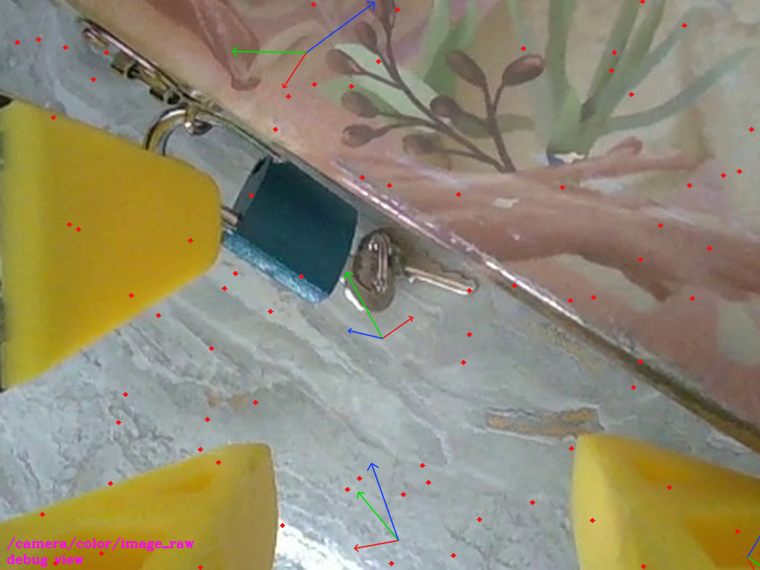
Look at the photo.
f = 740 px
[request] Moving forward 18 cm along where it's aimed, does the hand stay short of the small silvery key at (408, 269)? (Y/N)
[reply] N
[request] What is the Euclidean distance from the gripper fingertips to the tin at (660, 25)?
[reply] 6 cm
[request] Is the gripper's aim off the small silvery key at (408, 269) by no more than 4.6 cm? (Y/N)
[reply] Y
